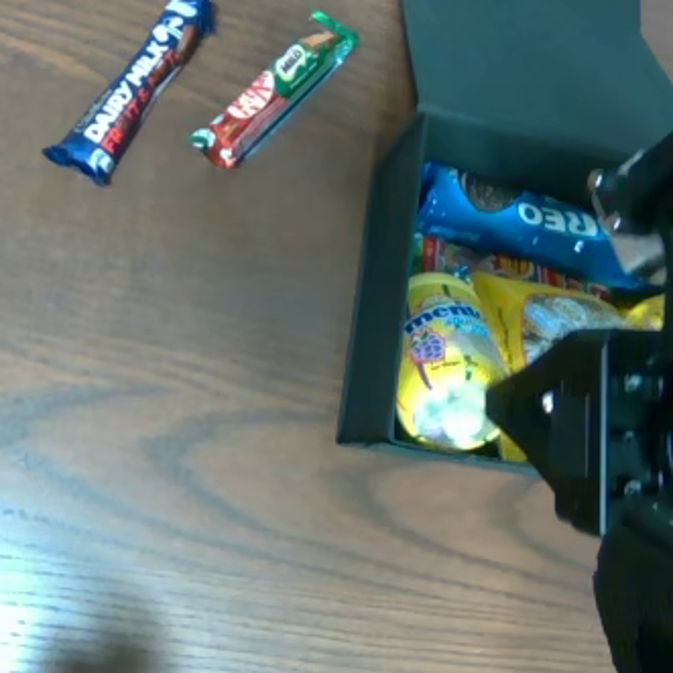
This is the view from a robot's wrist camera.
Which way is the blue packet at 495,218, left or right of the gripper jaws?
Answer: Right
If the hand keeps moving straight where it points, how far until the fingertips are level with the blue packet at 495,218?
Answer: Approx. 30.4 cm
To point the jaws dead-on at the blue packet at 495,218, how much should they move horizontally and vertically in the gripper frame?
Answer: Right 12.2 cm, down 5.2 cm
